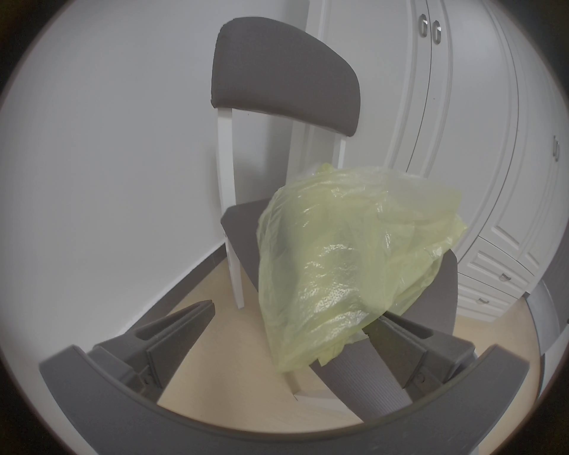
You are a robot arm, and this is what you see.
Q: Tell me the distance from the viewpoint to the surface at (269, 144). Round it.
A: 0.72 metres
Q: Tell me if the surface at (208, 186) is farther away than the surface at (337, 113). (yes/no)
A: Yes
Q: Which is the more faraway one, the surface at (282, 125) or the surface at (204, 337)?
A: The surface at (282, 125)
